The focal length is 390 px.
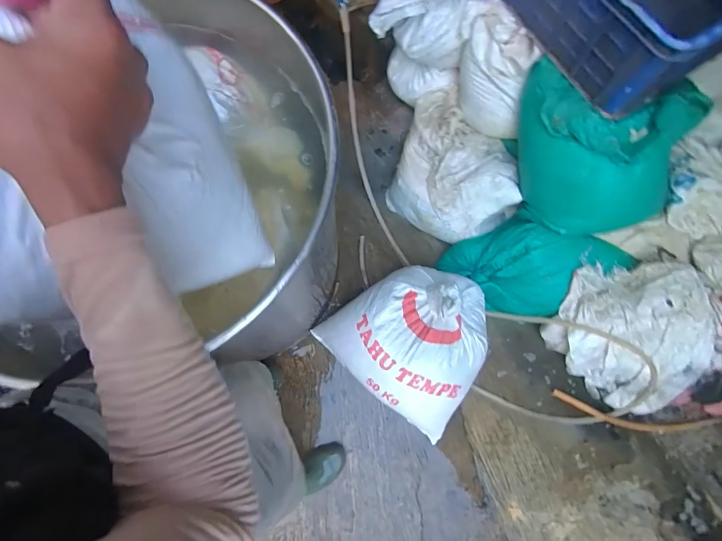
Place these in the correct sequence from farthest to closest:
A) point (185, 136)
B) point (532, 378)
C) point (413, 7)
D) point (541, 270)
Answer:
1. point (532, 378)
2. point (541, 270)
3. point (413, 7)
4. point (185, 136)

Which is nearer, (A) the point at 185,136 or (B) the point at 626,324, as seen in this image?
(A) the point at 185,136

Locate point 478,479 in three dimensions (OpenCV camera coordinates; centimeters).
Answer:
(38.1, 68.0, 127.8)

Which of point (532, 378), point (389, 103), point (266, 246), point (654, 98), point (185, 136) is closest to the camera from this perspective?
point (185, 136)

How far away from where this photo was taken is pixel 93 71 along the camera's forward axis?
19.3cm

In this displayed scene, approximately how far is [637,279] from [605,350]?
0.235 m

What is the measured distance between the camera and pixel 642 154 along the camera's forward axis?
0.973m

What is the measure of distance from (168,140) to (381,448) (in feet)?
3.925

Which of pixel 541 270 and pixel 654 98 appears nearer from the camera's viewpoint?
pixel 654 98

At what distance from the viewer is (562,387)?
135.5 cm

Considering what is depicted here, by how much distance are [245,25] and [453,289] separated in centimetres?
84.9

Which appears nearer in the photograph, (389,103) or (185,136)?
(185,136)

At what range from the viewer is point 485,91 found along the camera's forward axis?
1182mm

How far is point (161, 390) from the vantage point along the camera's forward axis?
233 millimetres

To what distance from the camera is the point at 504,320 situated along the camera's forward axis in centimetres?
138.4

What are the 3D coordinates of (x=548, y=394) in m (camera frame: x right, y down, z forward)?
(0.645, 0.424, 1.352)

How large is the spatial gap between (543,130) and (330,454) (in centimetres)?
113.8

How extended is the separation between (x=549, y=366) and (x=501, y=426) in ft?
0.871

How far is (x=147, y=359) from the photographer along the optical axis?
0.752 ft

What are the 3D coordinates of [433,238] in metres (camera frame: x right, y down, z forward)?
(0.265, -0.118, 1.447)

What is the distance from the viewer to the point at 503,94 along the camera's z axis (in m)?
1.160

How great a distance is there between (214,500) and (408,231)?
4.221 feet

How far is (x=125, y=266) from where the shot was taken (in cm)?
21.4
